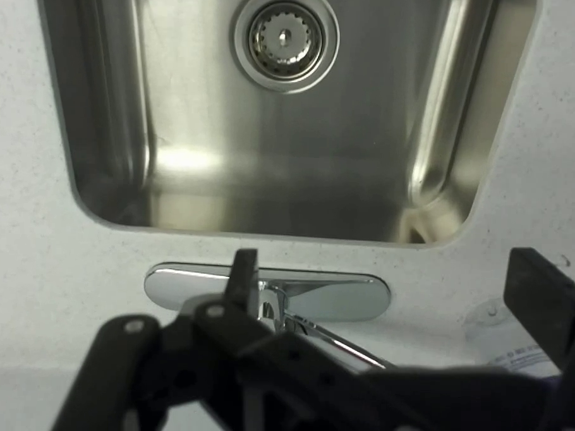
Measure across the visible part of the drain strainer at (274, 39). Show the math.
Real span ≈ 11.7 cm
Edges: (233, 39), (337, 39)
Span in the image = 337 − 233 = 104 px
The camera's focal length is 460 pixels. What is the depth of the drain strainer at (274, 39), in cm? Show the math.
Depth = focal length × real span ÷ span in the image = 460 × 11.7 ÷ 104 = 51.8 cm
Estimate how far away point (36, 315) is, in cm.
51.1
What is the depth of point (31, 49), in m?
0.368
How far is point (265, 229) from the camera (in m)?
0.505
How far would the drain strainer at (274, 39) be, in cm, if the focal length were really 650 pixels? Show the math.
Depth = focal length × real span ÷ span in the image = 650 × 11.7 ÷ 104 = 73.1 cm
